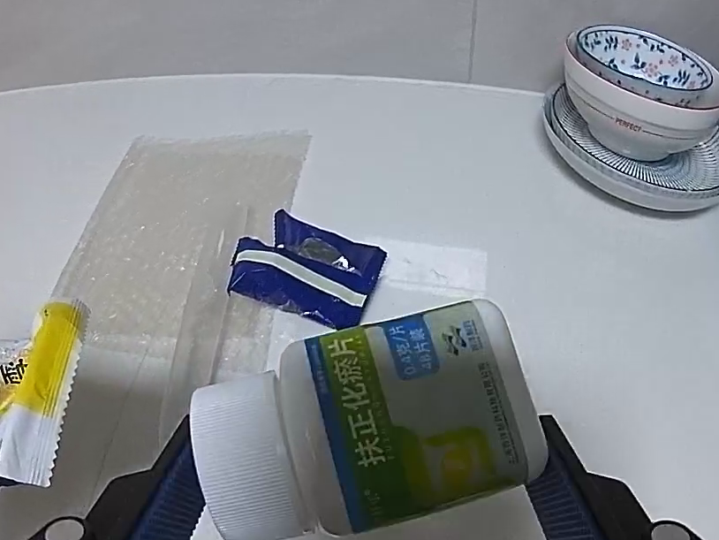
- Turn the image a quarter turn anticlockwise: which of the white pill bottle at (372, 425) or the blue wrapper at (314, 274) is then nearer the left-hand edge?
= the blue wrapper
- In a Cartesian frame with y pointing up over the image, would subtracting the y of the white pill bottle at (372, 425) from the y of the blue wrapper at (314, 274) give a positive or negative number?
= positive
